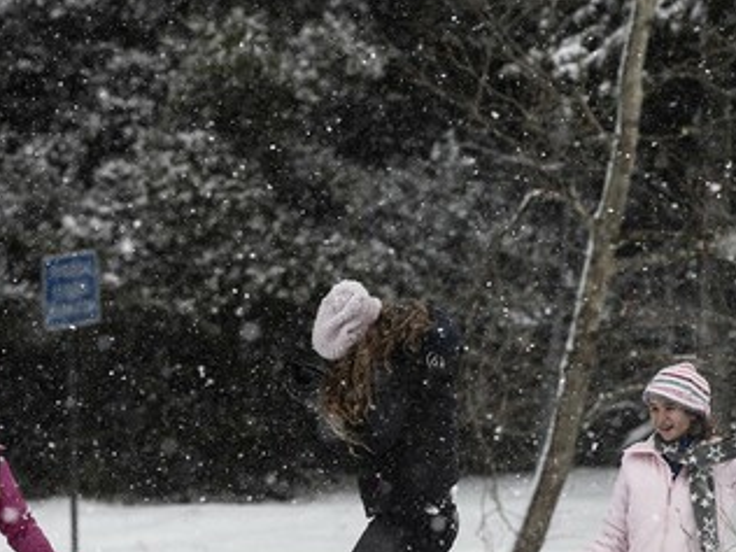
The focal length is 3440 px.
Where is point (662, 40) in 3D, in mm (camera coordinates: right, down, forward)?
(2511, -2005, 29379)

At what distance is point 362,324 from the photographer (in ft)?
35.3

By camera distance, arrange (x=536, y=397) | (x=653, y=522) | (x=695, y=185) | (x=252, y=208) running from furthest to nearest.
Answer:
(x=252, y=208)
(x=536, y=397)
(x=695, y=185)
(x=653, y=522)

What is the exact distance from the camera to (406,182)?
4056 cm

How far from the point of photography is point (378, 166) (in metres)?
42.0

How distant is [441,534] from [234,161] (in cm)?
2930

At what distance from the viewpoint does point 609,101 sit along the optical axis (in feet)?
85.3

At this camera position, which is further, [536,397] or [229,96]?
[229,96]

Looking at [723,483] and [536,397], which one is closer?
[723,483]

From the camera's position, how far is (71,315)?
3244cm

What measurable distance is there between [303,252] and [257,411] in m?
3.45

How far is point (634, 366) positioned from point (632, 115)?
3.59 metres

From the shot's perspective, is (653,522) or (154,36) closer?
(653,522)

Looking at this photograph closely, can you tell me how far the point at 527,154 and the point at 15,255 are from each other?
62.1 feet

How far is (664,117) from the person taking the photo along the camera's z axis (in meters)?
36.7

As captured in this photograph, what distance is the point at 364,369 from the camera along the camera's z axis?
10661mm

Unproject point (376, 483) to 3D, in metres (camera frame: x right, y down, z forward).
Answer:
(0.03, 0.66, 10.94)

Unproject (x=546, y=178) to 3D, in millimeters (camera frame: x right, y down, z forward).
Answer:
(1126, -618, 21762)

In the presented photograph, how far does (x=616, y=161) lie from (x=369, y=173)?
69.5 feet

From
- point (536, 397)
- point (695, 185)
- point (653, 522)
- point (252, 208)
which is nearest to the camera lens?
point (653, 522)

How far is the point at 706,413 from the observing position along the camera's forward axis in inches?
414

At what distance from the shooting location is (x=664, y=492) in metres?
10.5

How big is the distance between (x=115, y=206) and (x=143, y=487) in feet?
14.2
